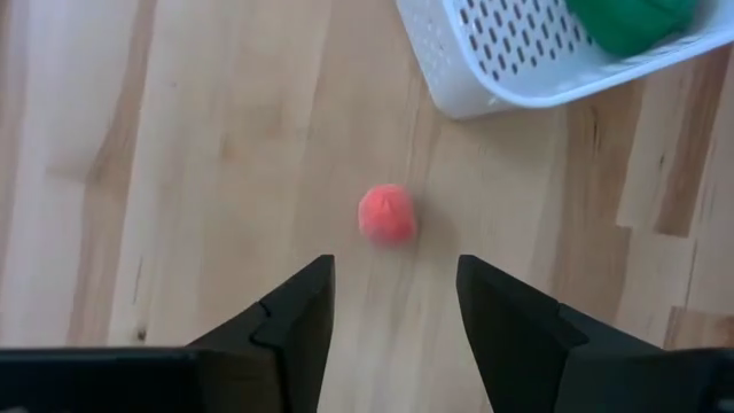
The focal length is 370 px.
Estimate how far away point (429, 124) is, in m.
0.20
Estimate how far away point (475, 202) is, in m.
0.20
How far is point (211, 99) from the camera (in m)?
0.20
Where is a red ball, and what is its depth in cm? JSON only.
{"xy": [385, 216], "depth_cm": 18.7}
